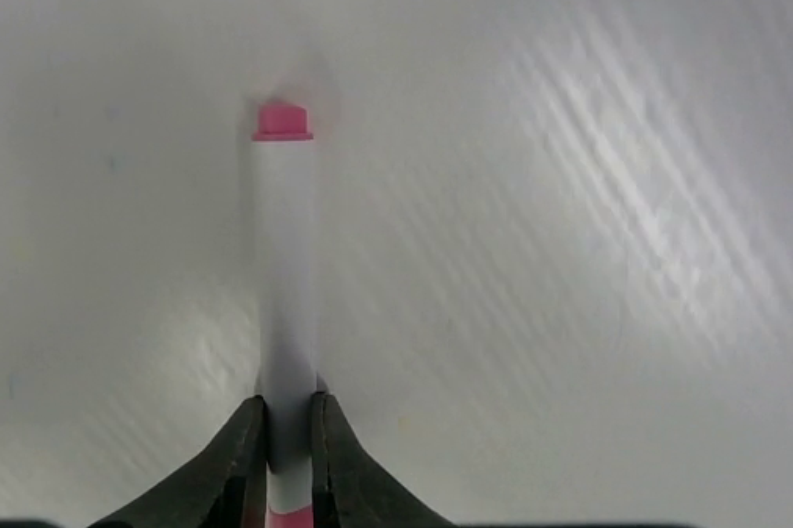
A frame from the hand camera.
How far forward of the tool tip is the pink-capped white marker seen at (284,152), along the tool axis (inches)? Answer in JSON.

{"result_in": 1.1}

